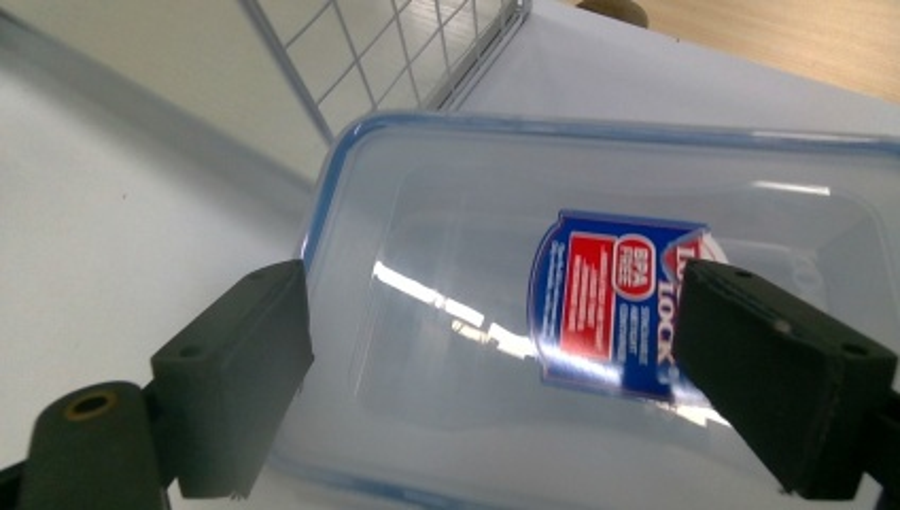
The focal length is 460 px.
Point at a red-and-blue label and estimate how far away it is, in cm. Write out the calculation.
Location: (610, 260)
Edges: (609, 392), (634, 218)
Size in pixels = sqrt((634 - 609)**2 + (392 - 218)**2) = 176 px
Real size ~ 4.7 cm
Depth = focal length * real size / size in pixels = 460 * 4.7 / 176 = 12.3 cm
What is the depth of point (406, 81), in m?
0.239
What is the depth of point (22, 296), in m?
0.234
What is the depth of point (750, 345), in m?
0.075
